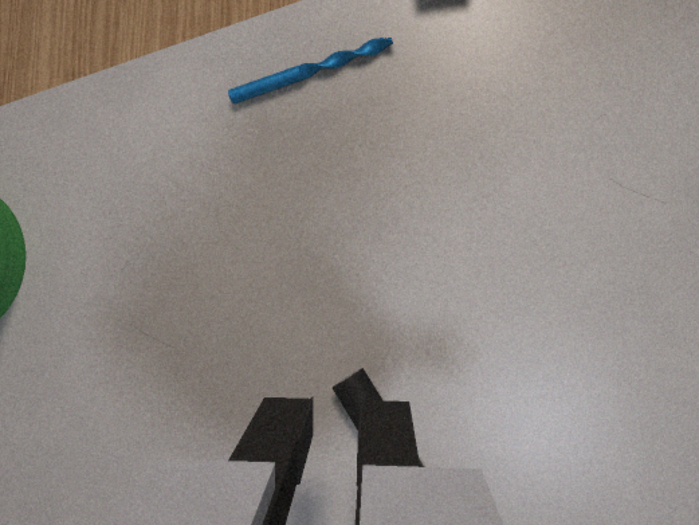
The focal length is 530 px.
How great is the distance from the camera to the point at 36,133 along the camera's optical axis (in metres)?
0.24

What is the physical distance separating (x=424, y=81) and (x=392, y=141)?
0.03 meters

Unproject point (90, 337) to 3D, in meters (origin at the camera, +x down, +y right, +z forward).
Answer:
(0.032, -0.110, 0.231)

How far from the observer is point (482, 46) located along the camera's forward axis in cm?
21.7

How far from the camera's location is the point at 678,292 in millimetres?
199

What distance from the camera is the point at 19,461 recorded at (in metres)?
0.23

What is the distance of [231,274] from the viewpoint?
225 millimetres

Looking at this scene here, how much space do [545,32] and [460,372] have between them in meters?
0.14

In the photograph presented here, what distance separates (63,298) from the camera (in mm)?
235

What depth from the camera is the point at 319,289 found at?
219 millimetres

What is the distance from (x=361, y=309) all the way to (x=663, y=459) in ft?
0.41

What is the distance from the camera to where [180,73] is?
0.771ft

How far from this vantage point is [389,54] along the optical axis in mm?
222

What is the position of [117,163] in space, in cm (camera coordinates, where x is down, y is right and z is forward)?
(-4.3, -10.1, 23.6)

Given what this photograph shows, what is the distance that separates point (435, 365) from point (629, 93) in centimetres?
13.2

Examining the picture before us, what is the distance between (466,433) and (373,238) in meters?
0.09

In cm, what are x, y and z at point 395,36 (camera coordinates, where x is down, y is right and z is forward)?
(-9.4, 1.9, 22.2)
